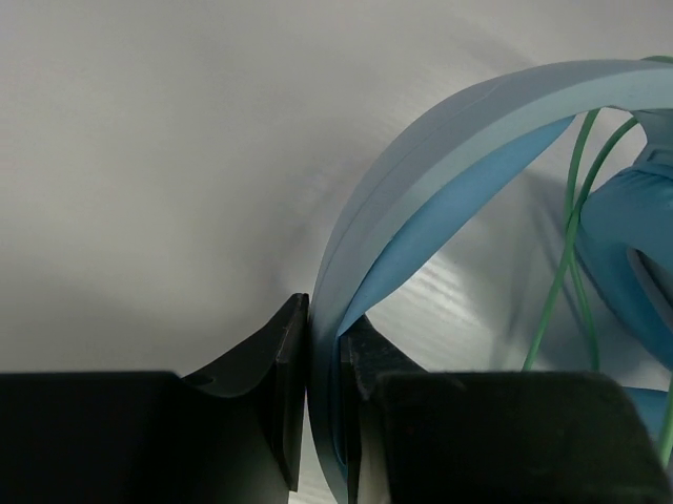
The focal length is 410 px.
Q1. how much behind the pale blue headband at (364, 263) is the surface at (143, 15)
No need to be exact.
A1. It's 3 inches deeper.

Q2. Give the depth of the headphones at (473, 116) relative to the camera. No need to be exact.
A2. Maybe 4 inches.

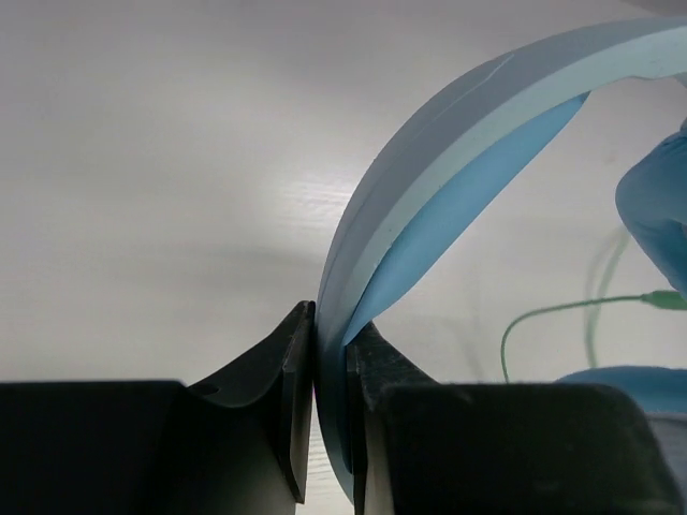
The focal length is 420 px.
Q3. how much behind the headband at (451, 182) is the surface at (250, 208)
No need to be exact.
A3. It's 9 inches deeper.

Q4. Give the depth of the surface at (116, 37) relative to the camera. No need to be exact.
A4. Maybe 12 inches.

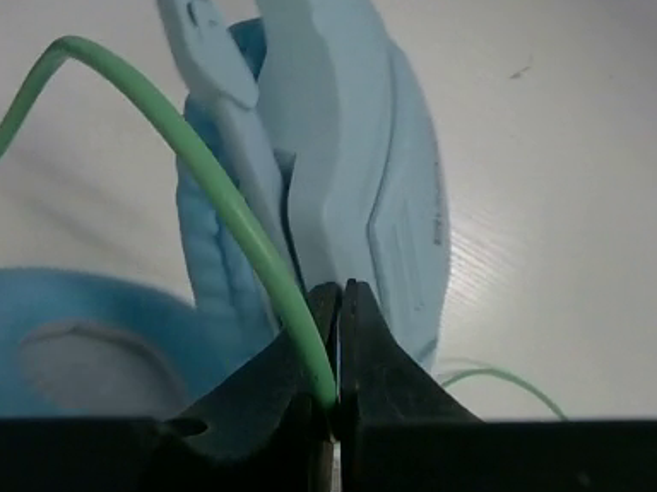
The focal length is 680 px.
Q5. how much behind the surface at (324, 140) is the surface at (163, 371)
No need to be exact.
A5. It's 2 inches deeper.

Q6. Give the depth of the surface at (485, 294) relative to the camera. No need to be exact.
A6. Maybe 18 inches.

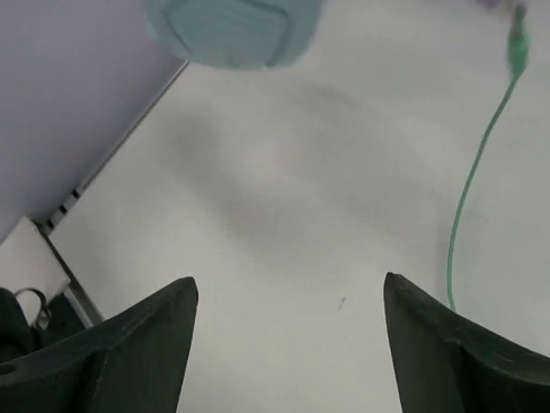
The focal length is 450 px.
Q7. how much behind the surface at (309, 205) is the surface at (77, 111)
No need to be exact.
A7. It's 9 inches deeper.

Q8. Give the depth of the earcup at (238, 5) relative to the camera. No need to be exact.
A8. Maybe 9 inches.

